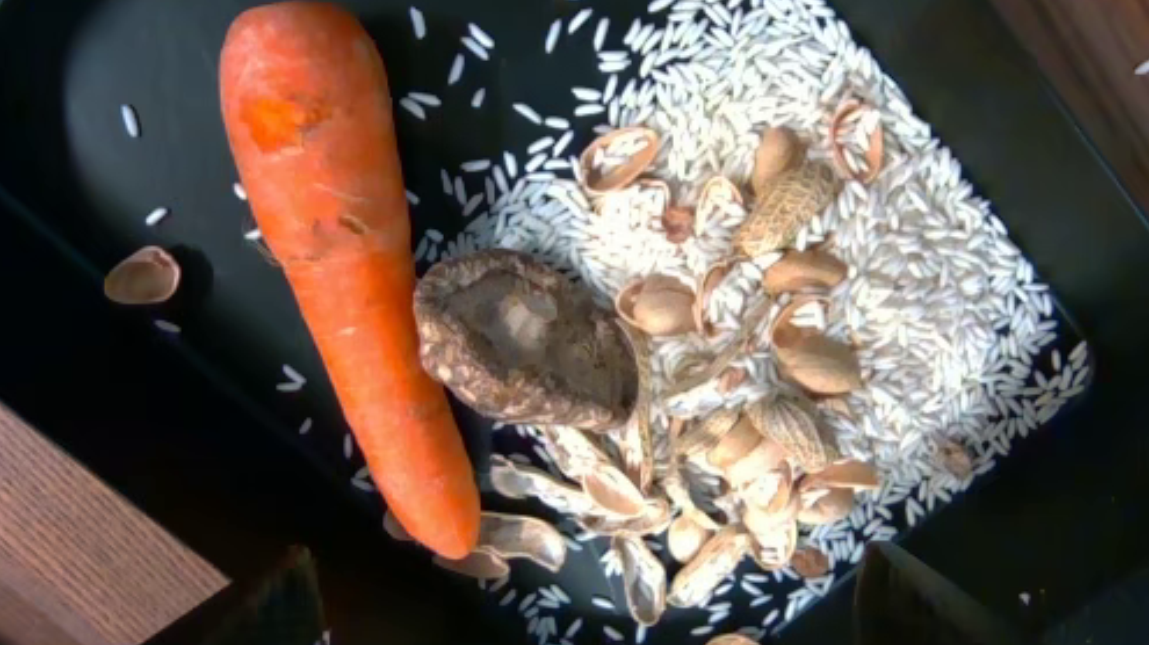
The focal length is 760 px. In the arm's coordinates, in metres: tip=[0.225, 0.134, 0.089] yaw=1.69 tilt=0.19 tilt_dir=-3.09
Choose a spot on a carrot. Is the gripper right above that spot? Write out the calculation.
Carrot: pixel (349, 249)
Spot straight below the gripper: (585, 383)
Error right in the picture ≈ -0.048 m
Error up in the picture ≈ 0.030 m
Picture right, in the arm's axes = (cos(yaw), sin(yaw)) = (cos(1.69), sin(1.69)) = (-0.119, 0.993)
Picture up, in the arm's axes = (-sin(yaw), cos(yaw)) = (-0.993, -0.119)
Move = error right · picture right + error up · picture up = -0.048 · (-0.119, 0.993) + 0.030 · (-0.993, -0.119) = (-0.024, -0.051) m
New position = tip + move = (0.225, 0.134) + (-0.024, -0.051) = (0.201, 0.083) m
Distance to move = √((-0.024)² + (-0.051)²) = 0.056 m
Lined up (within 0.02 m)? 0.056 ≥ 0.02, so no
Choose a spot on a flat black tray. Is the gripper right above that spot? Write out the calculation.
Flat black tray: pixel (61, 40)
Spot straight below the gripper: (585, 383)
Error right in the picture ≈ -0.116 m
Error up in the picture ≈ 0.071 m
Picture right, in the arm's axes = (cos(yaw), sin(yaw)) = (cos(1.69), sin(1.69)) = (-0.119, 0.993)
Picture up, in the arm's axes = (-sin(yaw), cos(yaw)) = (-0.993, -0.119)
Move = error right · picture right + error up · picture up = -0.116 · (-0.119, 0.993) + 0.071 · (-0.993, -0.119) = (-0.057, -0.124) m
New position = tip + move = (0.225, 0.134) + (-0.057, -0.124) = (0.168, 0.010) m
Distance to move = √((-0.057)² + (-0.124)²) = 0.136 m
Lined up (within 0.02 m)? 0.136 ≥ 0.02, so no
